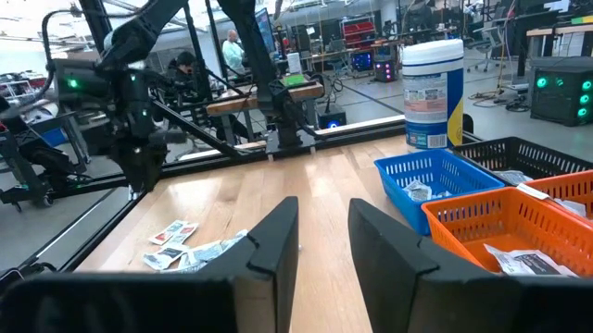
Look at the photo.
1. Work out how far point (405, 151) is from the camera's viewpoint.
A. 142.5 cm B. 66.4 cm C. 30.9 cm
B
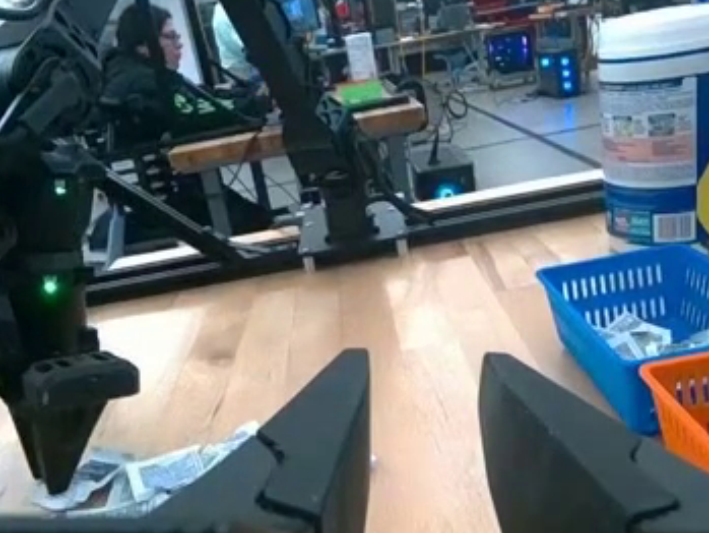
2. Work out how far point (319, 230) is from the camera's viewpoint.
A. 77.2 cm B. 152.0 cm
A
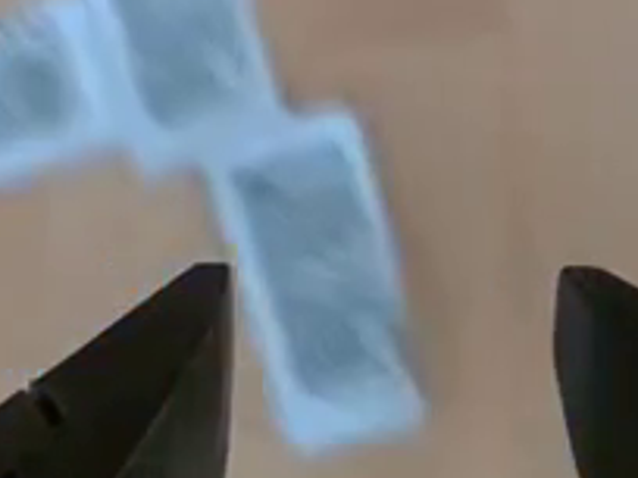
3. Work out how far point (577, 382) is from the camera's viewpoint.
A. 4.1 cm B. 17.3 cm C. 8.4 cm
C
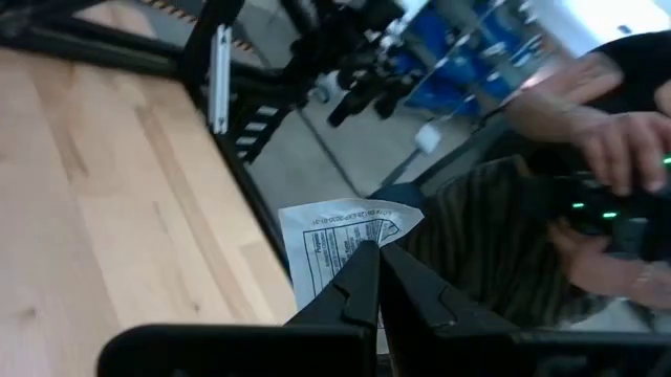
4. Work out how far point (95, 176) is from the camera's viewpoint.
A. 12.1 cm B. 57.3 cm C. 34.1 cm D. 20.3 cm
C
